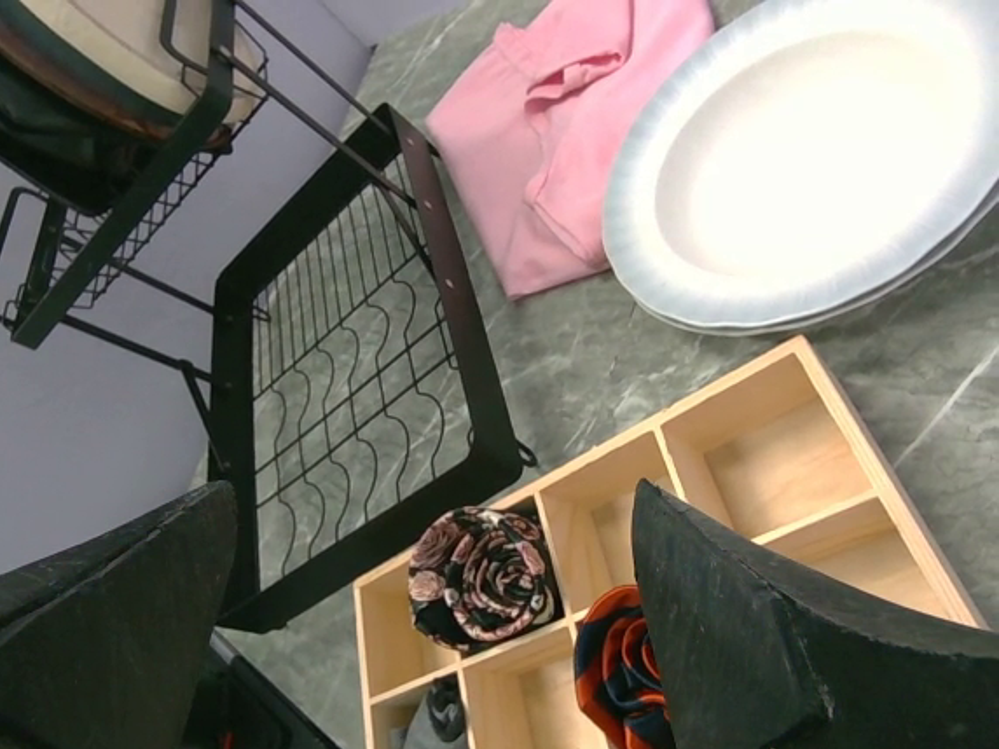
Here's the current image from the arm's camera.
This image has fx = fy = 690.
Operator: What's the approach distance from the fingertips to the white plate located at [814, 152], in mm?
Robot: Approximately 269 millimetres.
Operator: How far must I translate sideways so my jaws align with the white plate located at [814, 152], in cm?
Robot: Approximately 20.0 centimetres right.
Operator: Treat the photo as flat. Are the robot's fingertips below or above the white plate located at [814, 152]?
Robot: The robot's fingertips appear below the white plate located at [814, 152] in the photo.
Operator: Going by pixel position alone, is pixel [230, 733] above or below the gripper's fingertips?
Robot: In the picture, pixel [230, 733] is below the gripper's fingertips.
